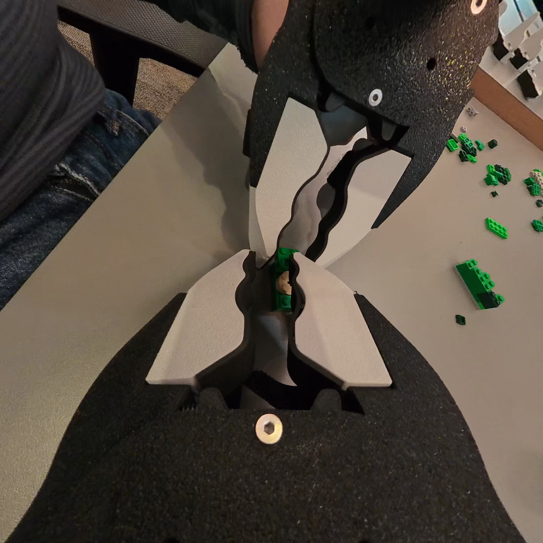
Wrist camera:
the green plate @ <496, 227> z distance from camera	28 centimeters
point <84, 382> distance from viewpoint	11 centimeters
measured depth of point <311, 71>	9 centimeters
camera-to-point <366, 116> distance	11 centimeters
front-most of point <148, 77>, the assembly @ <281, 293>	the assembly @ <281, 293>
